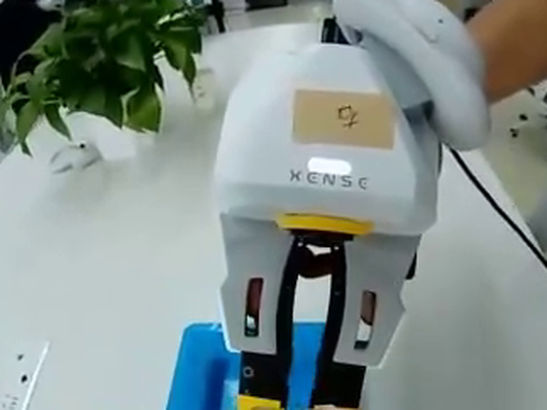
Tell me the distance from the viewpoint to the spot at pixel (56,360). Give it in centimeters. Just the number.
31.0

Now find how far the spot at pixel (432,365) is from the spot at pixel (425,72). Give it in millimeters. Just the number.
262

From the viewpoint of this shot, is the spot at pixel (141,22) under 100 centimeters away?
yes

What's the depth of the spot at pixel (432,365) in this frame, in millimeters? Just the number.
260

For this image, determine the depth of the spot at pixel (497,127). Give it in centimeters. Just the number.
203.6

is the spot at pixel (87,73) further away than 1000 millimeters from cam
no

